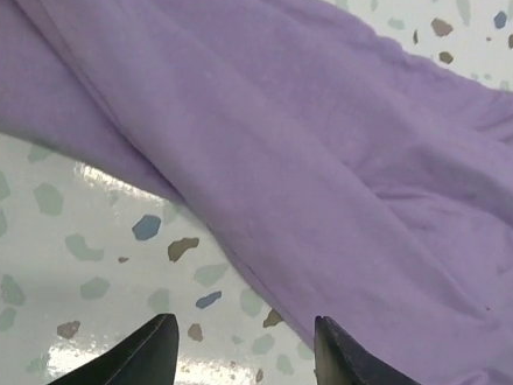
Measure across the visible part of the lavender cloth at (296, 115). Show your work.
True size ≈ 17.1 cm
Edges: (238, 269), (337, 9)
Apparent size = √((337 − 238)² + (269 − 9)²) = 278 px
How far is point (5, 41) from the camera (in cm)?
20.1
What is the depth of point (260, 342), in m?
0.276
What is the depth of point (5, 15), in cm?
20.1
